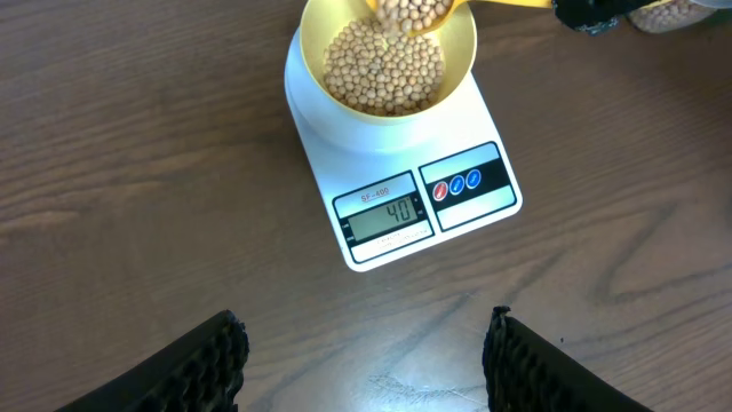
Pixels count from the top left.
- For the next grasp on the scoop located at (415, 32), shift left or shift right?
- right
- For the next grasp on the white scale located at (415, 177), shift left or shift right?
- right
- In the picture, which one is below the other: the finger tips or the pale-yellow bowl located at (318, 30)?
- the finger tips
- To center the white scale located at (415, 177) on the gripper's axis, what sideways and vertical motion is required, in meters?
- 0.037 meters right and 0.037 meters down
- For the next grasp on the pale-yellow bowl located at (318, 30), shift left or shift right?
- left
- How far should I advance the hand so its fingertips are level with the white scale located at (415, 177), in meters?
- 0.204 meters
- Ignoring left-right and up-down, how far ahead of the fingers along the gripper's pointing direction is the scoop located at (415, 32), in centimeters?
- 18.0 centimeters
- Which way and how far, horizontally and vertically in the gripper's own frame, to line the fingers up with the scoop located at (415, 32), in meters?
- 0.029 meters right and 0.068 meters up
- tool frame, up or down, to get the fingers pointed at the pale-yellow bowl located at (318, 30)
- up
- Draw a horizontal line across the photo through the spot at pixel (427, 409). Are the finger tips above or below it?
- above
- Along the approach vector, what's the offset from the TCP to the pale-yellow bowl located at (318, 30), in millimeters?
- 220 millimeters
